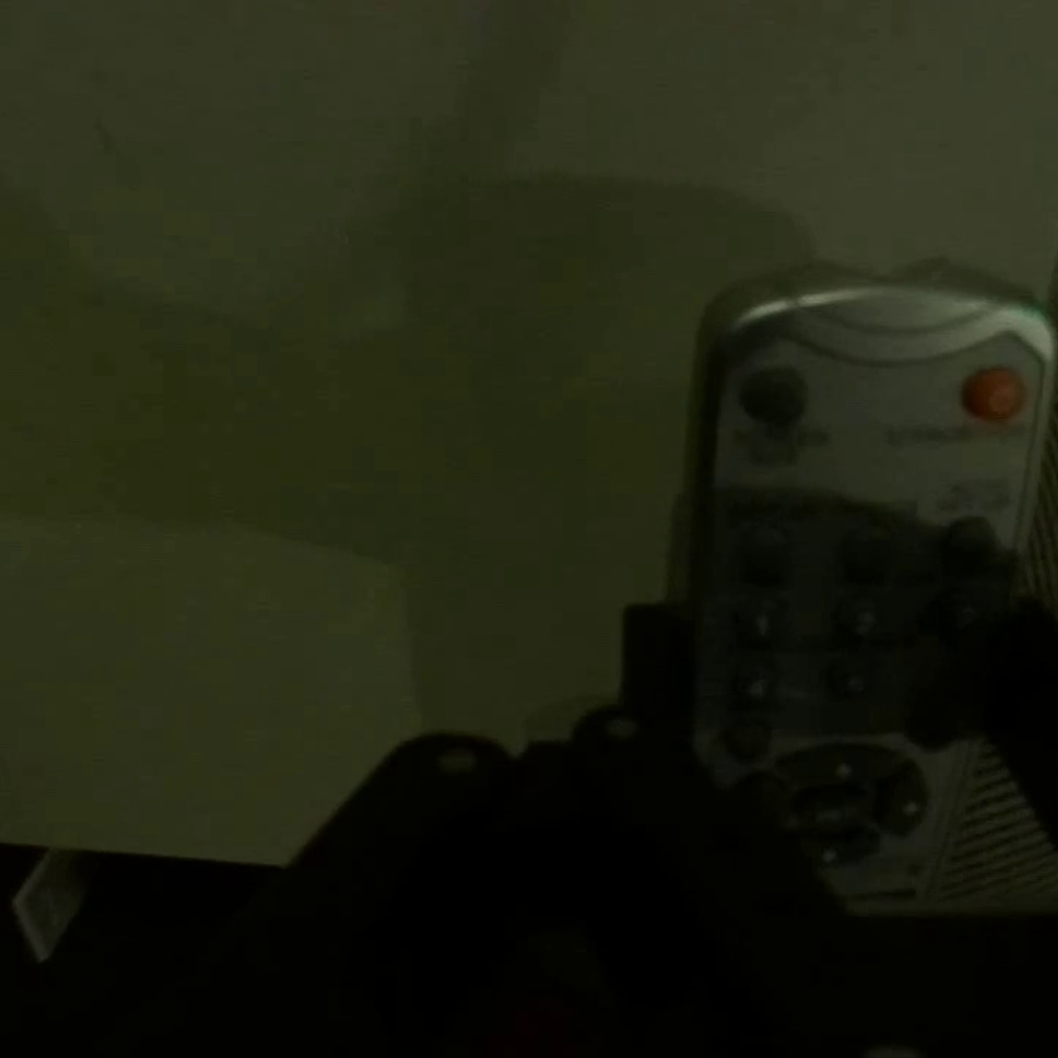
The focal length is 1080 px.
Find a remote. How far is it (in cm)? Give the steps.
Location: (872, 423)
Edges: (690, 569), (1009, 594)
Span in pixels = √((1009 - 690)² + (594 - 569)²) = 320 px
Physical span ≈ 4.6 cm
Depth = focal length × physical span / span in pixels = 1080 × 4.6 / 320 = 15.5 cm
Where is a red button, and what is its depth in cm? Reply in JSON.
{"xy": [995, 387], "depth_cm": 14.1}
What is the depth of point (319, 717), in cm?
22.8
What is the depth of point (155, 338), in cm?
18.4
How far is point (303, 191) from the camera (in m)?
0.17
